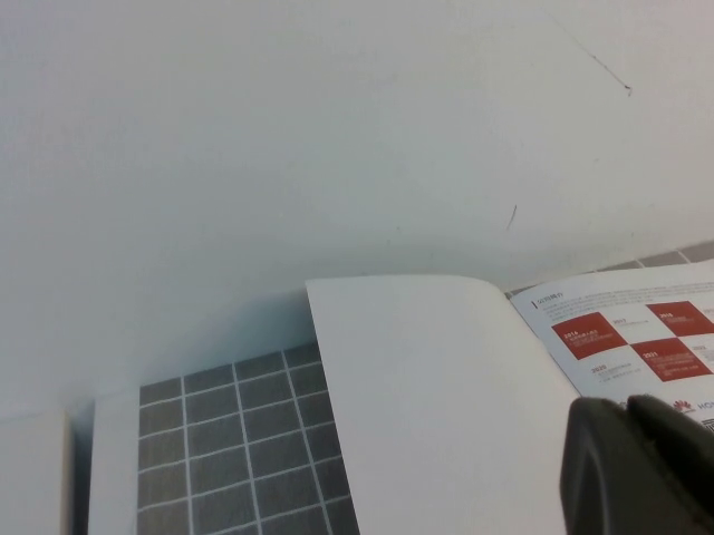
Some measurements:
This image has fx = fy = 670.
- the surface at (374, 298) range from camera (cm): 61
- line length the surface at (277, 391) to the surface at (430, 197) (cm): 23
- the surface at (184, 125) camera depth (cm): 49
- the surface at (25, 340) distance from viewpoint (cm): 58
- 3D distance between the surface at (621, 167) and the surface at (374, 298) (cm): 27
